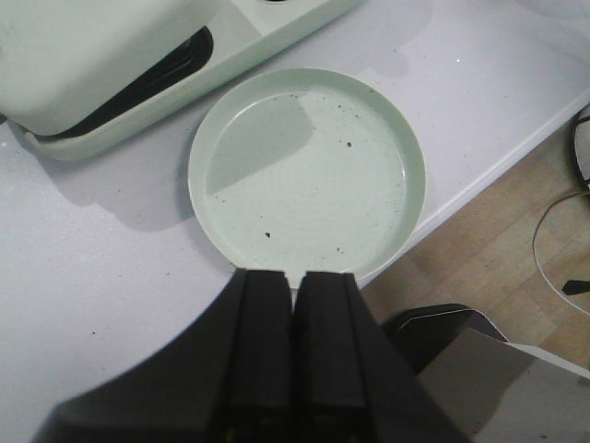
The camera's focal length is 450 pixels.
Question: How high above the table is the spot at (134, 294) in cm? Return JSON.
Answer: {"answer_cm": 0.0}

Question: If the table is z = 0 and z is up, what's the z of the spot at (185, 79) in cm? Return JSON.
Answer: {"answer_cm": 5.9}

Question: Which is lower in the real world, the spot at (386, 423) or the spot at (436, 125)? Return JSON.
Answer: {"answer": "spot at (436, 125)"}

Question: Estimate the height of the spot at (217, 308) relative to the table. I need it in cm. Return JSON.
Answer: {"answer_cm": 24.4}

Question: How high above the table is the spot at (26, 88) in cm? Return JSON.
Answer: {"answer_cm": 10.2}

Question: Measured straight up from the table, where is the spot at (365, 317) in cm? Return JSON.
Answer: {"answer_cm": 24.4}

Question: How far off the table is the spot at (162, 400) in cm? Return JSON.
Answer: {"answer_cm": 26.8}

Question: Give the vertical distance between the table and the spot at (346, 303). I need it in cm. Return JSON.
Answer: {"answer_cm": 24.1}

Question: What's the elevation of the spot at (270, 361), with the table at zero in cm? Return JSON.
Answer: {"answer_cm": 25.6}

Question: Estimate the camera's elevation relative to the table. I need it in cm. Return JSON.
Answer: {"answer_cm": 34.1}

